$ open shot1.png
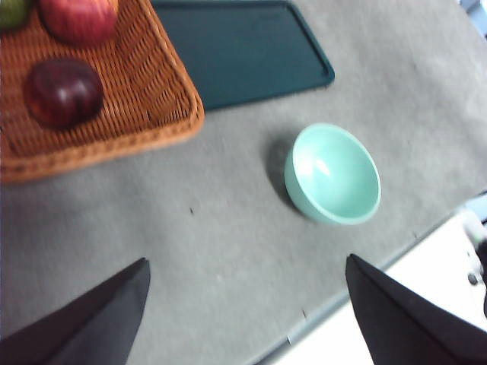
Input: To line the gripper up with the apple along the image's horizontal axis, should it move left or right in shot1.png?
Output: left
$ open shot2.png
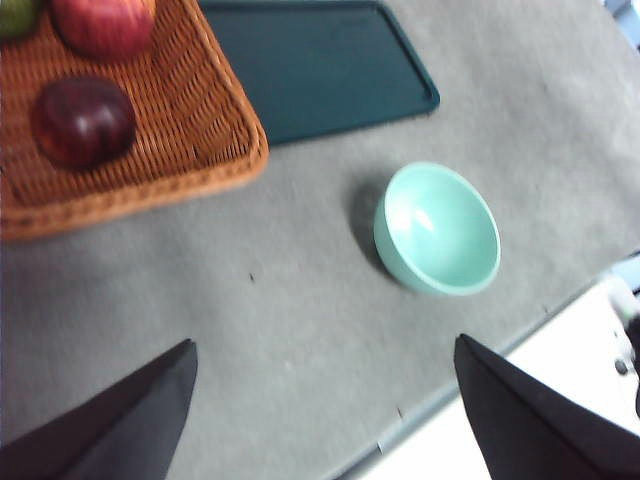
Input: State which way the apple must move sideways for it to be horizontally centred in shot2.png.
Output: right
